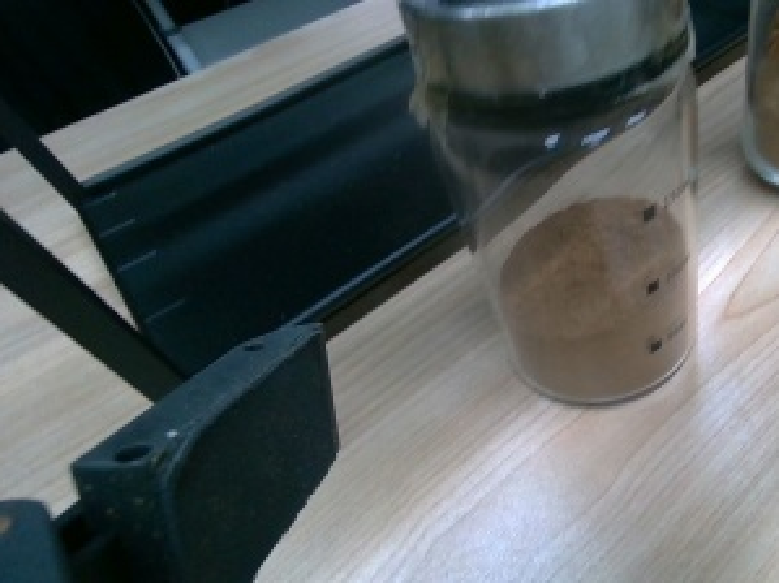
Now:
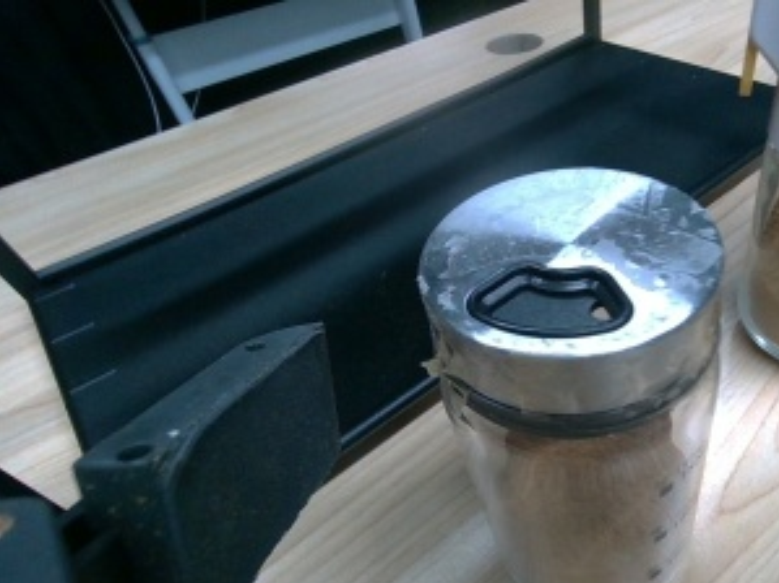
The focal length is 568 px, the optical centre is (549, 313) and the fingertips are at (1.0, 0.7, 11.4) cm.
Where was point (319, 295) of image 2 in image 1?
[338, 179]
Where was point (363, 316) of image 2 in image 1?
[380, 189]
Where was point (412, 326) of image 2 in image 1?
[425, 191]
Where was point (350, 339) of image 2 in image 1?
[369, 208]
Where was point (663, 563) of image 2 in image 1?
[662, 333]
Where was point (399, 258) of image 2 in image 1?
[410, 142]
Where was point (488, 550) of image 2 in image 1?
[501, 362]
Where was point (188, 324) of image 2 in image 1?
[219, 212]
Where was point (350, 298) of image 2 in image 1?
[367, 177]
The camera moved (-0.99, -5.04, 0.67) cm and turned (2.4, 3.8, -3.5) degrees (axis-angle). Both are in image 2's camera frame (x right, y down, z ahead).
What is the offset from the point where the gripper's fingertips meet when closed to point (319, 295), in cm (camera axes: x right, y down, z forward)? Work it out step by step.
Match in image 1: (338, 179)
Lens distortion: small
Without the rotation = (338, 179) rotated by (-2.4, -3.8, 3.5) degrees = (304, 187)
Shift in y = 187 - 295 = -108 px
Pixels from centre = 187 - 313 = -126 px
Depth = (focal length · move down - pixels from centre · move ahead) / shift = (568 · (-5.04) - (-126) · 0.67) / (-108) = (-2862.72 - (-84.42)) / (-108) = -2778.3 / (-108) = 25.7 cm
Right of the camera = (x - centre x) · depth / focal length = (319 - 549) · 25.7 / 568 = -10.4 cm
Down from the camera = (y - centre y) · depth / focal length = (295 - 313) · 25.7 / 568 = -0.8 cm
From the fingertips = (right, down, depth) - fingertips = (-10.4, -0.8, 25.7) - (1.0, 0.7, 11.4) = (-11.4, -1.5, 14.3) cm
Is that point where the fingertips would close? no
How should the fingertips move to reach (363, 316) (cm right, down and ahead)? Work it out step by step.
Match in image 1: (380, 189)
Lens distortion: small
Without the rotation = (380, 189) rotated by (-2.4, -3.8, 3.5) degrees = (347, 200)
Shift in y = 200 - 316 = -116 px
Pixels from centre = 200 - 313 = -113 px
Depth = (focal length · move down - pixels from centre · move ahead) / shift = (568 · (-5.04) - (-113) · 0.67) / (-116) = (-2862.72 - (-75.71)) / (-116) = -2787.01 / (-116) = 24.0 cm
Right of the camera = (x - centre x) · depth / focal length = (363 - 549) · 24.0 / 568 = -7.9 cm
Down from the camera = (y - centre y) · depth / focal length = (316 - 313) · 24.0 / 568 = 0.1 cm
From the fingertips = (right, down, depth) - fingertips = (-7.9, 0.1, 24.0) - (1.0, 0.7, 11.4) = (-8.9, -0.6, 12.6) cm
Is that point where the fingertips would close? no
